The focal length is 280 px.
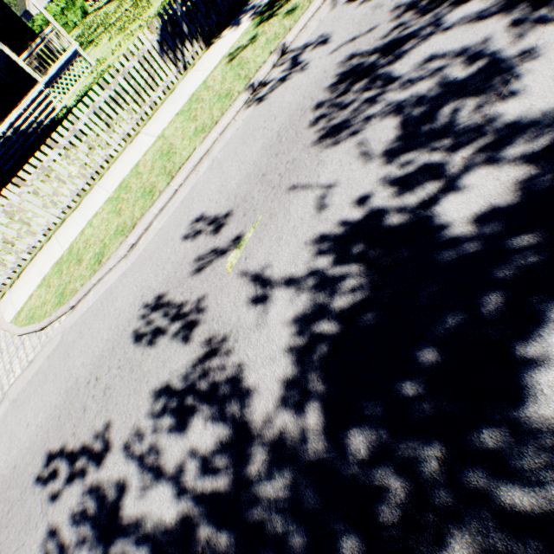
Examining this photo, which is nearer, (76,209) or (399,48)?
(399,48)

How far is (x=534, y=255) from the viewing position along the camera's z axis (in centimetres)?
232

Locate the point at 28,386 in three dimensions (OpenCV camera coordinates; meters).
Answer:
(-4.33, 1.91, 4.84)

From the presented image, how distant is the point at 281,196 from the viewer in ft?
13.2

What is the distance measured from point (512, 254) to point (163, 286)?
14.3 feet

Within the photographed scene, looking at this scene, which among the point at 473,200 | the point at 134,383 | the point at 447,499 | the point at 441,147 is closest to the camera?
the point at 447,499

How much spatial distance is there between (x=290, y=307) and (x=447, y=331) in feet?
5.03

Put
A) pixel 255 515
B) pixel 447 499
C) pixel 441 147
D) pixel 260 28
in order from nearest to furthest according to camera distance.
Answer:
pixel 447 499 → pixel 255 515 → pixel 441 147 → pixel 260 28

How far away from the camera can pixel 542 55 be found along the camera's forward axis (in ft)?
10.1

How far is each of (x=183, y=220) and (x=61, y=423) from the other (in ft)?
11.8

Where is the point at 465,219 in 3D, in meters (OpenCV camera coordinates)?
(1.83, -0.56, 2.70)

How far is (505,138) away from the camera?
2.87 meters

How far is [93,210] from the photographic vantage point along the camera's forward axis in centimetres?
663

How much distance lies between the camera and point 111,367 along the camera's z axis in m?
4.09

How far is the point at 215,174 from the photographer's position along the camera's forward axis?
16.7 feet

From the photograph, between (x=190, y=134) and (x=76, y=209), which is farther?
(x=76, y=209)

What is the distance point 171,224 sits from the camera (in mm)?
5039

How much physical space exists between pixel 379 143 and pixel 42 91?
18299 mm

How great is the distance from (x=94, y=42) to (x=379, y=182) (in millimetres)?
24503

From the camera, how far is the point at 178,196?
5348 mm

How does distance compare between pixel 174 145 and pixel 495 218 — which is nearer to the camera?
pixel 495 218

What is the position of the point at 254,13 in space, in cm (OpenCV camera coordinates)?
(-58, -698, 734)

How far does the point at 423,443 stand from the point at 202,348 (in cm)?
250
